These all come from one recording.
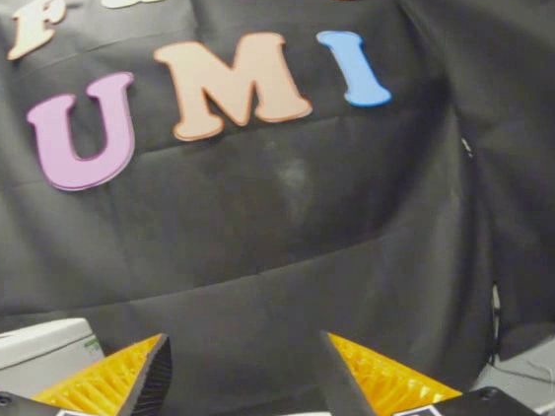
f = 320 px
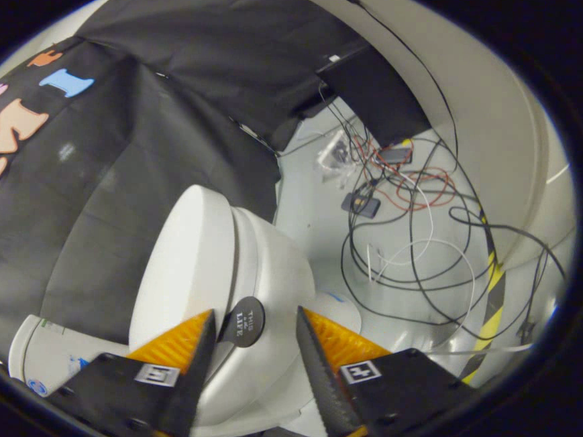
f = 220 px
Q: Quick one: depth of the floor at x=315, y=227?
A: 706 millimetres
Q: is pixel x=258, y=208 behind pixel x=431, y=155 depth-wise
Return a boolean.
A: true
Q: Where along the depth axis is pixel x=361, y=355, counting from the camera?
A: 85 millimetres
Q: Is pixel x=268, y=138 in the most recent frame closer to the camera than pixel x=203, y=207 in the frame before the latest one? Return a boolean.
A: false
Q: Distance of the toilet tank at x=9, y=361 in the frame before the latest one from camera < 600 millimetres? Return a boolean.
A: true
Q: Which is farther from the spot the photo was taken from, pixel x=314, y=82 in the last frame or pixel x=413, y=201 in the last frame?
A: pixel x=314, y=82 in the last frame
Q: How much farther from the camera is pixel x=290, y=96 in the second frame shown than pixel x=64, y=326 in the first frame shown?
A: 484 millimetres
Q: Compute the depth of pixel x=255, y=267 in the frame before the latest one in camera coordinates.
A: 725 millimetres
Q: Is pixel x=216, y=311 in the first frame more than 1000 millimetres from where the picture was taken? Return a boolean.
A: false
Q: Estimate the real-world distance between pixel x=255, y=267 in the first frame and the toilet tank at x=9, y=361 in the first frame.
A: 556 millimetres
